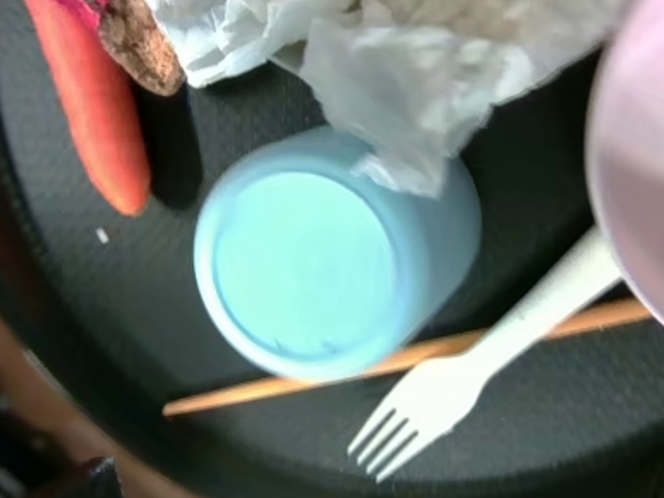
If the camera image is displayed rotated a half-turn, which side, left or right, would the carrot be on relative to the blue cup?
Right

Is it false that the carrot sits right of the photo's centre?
Yes

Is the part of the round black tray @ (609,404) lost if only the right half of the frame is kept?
No

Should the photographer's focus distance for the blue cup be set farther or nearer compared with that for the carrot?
Nearer

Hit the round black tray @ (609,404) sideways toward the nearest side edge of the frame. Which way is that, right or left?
Right

